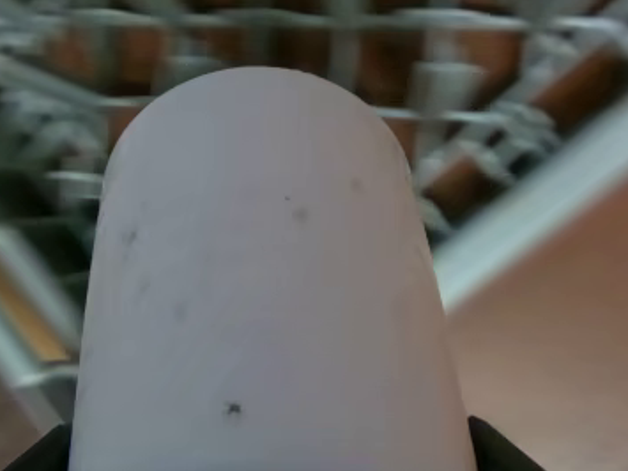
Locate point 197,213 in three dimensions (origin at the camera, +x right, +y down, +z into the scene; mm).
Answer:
(-18, -3, 87)

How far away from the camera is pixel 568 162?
0.690ft

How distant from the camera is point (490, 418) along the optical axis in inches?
9.93

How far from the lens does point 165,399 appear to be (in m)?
0.072

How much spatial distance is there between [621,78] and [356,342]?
0.195 meters

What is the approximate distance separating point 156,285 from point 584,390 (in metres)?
0.220

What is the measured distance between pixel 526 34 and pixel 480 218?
0.237 ft

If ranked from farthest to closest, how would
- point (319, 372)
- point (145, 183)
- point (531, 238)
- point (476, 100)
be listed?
point (476, 100) → point (531, 238) → point (145, 183) → point (319, 372)

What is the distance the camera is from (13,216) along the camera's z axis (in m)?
0.222

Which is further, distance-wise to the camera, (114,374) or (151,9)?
(151,9)

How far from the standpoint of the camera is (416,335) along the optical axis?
3.44 inches

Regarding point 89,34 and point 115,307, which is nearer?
point 115,307

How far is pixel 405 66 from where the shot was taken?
0.241m

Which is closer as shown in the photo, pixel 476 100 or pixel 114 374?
pixel 114 374

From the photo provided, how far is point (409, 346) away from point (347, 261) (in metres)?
0.015

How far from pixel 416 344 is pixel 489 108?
0.554ft

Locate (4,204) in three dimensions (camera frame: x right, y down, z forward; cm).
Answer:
(-12.6, -1.3, 22.2)

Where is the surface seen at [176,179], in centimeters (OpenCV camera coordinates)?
(-2.3, -0.9, 9.2)

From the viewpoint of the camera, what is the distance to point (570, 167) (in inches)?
8.25

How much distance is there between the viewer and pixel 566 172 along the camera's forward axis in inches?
8.25

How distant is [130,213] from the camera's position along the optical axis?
3.69 inches

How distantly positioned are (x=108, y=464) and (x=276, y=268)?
0.113ft

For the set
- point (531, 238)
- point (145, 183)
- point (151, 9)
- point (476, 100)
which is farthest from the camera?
point (151, 9)
